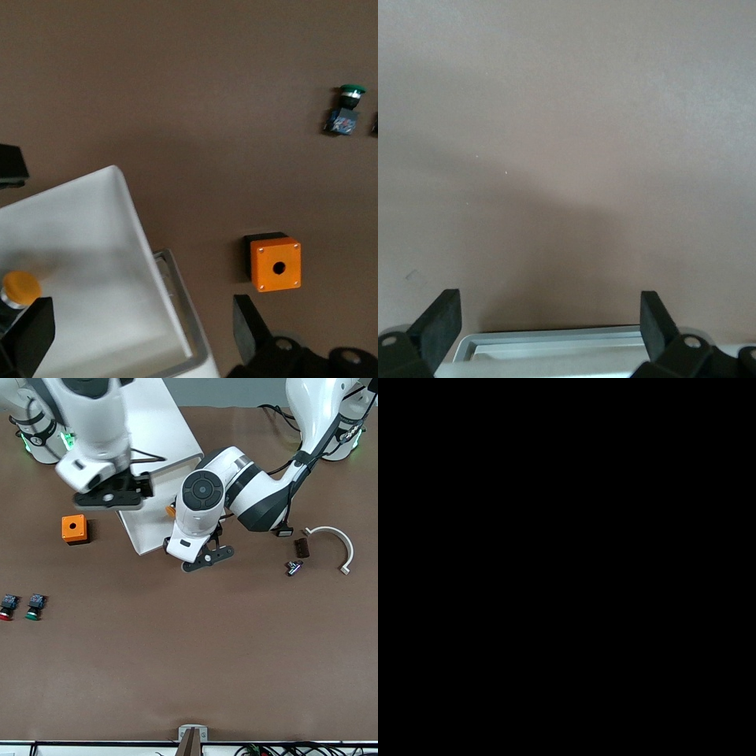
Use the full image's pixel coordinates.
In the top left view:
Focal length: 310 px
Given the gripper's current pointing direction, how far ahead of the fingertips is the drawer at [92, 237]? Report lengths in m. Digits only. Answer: 0.14
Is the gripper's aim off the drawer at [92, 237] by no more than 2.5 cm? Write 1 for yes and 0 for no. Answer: 0
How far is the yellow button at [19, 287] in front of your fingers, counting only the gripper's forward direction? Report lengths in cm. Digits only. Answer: 11
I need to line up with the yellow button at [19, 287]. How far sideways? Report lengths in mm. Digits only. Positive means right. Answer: -123
